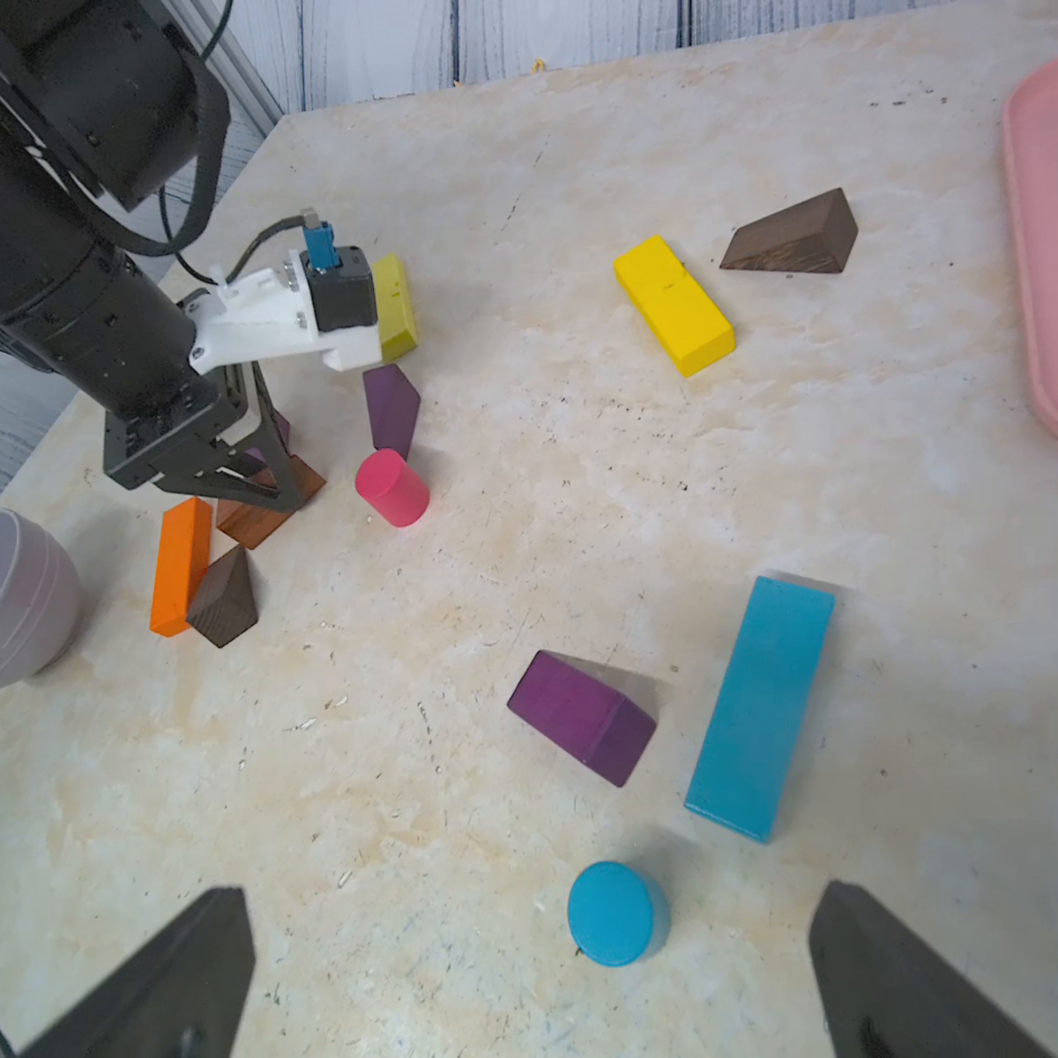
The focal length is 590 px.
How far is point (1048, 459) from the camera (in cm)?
22.7
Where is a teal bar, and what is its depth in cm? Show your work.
Location: (738, 780)
Opposite edges: (725, 826), (794, 584)
Size in the image = √((794 − 725)² + (826 − 584)²) = 252 px
Real size ≈ 8.8 cm
Depth = focal length × real size ÷ size in the image = 590 × 8.8 ÷ 252 = 20.6 cm
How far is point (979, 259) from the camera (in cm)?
27.3
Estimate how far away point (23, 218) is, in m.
0.219
